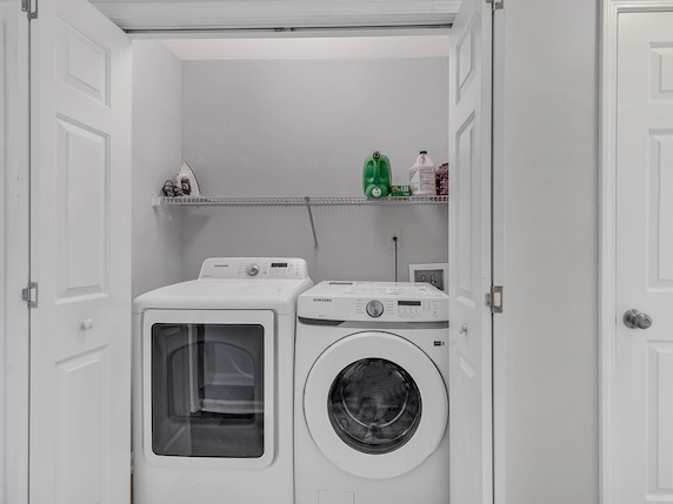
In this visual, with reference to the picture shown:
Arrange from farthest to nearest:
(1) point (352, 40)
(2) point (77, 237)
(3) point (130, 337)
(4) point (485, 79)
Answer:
(1) point (352, 40) → (3) point (130, 337) → (2) point (77, 237) → (4) point (485, 79)

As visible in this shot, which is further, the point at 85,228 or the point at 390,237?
the point at 390,237

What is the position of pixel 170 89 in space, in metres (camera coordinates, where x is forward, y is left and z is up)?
(2.51, 1.00, 0.98)

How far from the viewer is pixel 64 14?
127 centimetres

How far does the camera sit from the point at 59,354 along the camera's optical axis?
1.28 metres

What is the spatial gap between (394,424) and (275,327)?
2.11ft

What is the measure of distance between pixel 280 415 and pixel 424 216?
4.82ft

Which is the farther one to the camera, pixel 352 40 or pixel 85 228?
pixel 352 40

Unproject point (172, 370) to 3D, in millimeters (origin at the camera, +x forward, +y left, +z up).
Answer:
(1747, 690, -500)

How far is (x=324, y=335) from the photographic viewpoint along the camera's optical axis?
1.71 meters

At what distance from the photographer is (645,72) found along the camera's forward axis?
1418 mm

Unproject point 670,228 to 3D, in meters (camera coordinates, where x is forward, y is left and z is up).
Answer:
(1.42, -1.18, 0.08)

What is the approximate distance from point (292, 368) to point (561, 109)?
142 centimetres

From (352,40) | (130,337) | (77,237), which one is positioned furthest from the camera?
(352,40)

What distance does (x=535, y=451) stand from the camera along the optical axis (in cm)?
146

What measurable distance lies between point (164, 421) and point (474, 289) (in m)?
1.38

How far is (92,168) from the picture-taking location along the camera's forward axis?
142 centimetres

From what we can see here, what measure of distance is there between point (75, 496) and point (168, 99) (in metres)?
2.06

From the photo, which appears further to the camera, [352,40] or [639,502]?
[352,40]

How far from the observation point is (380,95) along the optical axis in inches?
102

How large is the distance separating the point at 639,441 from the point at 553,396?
0.34m

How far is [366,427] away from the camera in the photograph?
1723 millimetres

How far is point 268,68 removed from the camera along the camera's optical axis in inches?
104
